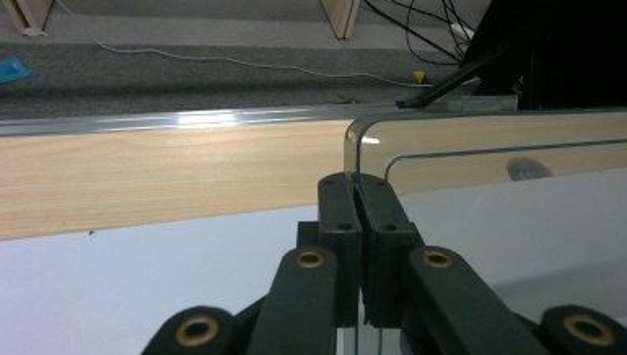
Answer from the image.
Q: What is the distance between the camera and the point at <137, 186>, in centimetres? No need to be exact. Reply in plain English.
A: The point at <137, 186> sits 26 centimetres from the camera.
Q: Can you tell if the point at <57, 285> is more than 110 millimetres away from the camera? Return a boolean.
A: true
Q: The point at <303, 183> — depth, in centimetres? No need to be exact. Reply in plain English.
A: The point at <303, 183> sits 28 centimetres from the camera.
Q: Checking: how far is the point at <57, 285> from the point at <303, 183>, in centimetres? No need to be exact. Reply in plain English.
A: In the real scene, the point at <57, 285> and the point at <303, 183> are separated by 17 centimetres, point to point.
